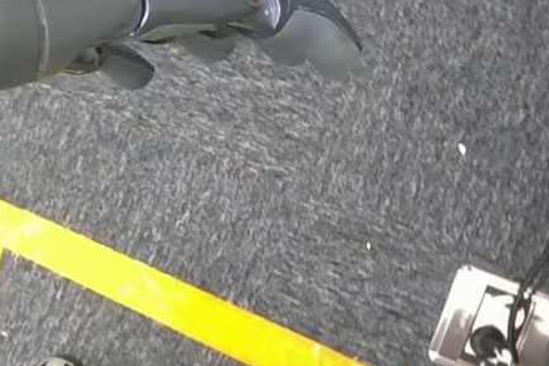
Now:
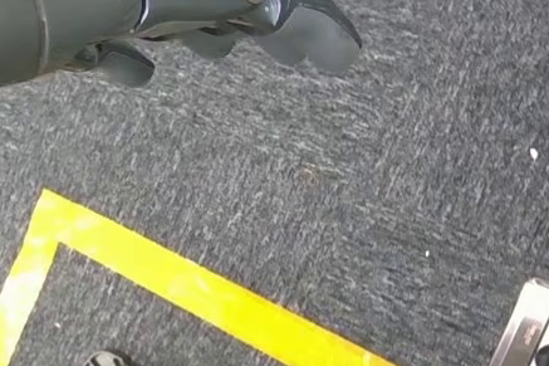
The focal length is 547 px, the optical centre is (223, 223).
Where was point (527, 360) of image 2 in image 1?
[462, 342]
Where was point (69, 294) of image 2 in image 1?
[16, 301]
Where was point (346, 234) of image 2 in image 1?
[291, 230]
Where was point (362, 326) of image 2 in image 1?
[310, 318]
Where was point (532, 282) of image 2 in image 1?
[464, 269]
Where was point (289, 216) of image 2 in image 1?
[236, 215]
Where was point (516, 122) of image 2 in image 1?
[446, 120]
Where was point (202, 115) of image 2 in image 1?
[148, 117]
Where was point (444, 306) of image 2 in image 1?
[385, 295]
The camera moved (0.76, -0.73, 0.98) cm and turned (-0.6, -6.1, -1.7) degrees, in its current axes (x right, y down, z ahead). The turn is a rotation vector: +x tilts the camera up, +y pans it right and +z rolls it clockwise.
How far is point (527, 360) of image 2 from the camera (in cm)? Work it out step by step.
Same point in image 1: (462, 342)
Lens distortion: small
Without the rotation = (462, 342) rotated by (0.6, 6.1, 1.7) degrees = (530, 351)
Parallax in y = 351 - 360 = -9 px, too small to triangulate
Depth by eye ≈ 53.0 cm
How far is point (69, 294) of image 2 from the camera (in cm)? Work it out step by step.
Same point in image 1: (16, 301)
Lens distortion: small
Without the rotation = (16, 301) rotated by (0.6, 6.1, 1.7) degrees = (78, 288)
Parallax in x = 78 - 69 = 9 px, too small to triangulate
Depth by eye ≈ 70.7 cm
